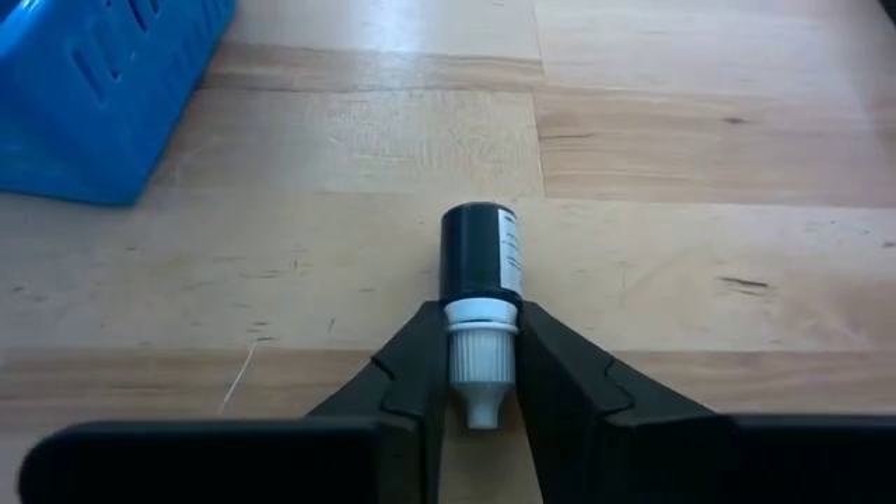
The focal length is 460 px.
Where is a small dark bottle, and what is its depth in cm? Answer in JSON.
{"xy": [479, 252], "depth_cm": 9.8}
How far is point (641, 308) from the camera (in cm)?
11.3
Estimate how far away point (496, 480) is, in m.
0.09
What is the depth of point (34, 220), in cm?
10.8
